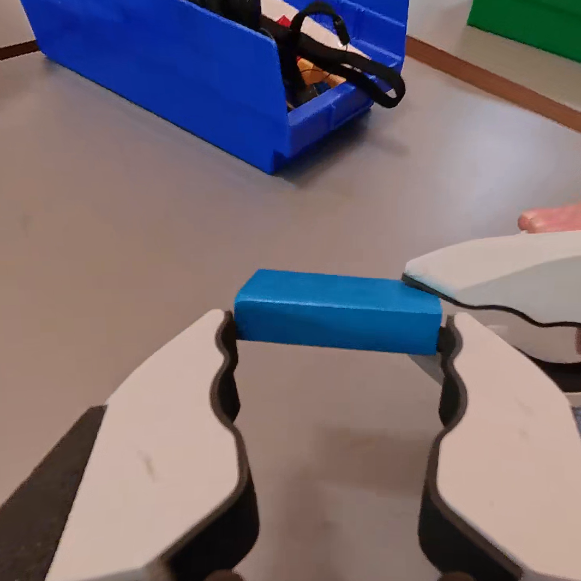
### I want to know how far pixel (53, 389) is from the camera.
23.7 centimetres.

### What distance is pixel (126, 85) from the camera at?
43.2 centimetres.

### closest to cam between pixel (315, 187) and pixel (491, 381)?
Pixel (491, 381).

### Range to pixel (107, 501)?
7.0 centimetres.

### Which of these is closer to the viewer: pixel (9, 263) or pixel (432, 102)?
Pixel (9, 263).

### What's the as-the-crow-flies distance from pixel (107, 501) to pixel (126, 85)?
43.1 centimetres.

